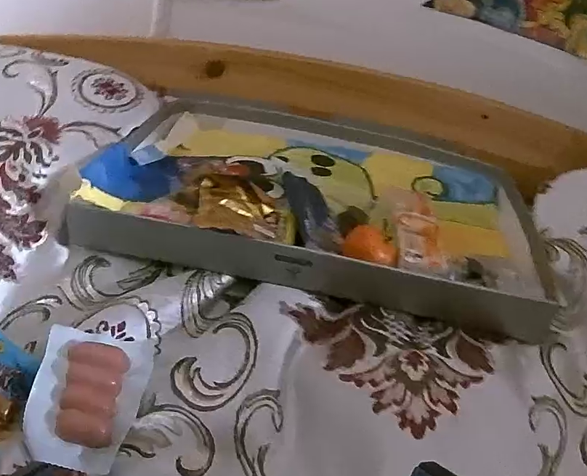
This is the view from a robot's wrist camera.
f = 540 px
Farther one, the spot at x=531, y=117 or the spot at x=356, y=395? The spot at x=531, y=117.
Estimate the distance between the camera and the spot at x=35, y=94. 43.9 cm.
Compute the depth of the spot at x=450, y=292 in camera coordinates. 33.8 cm.
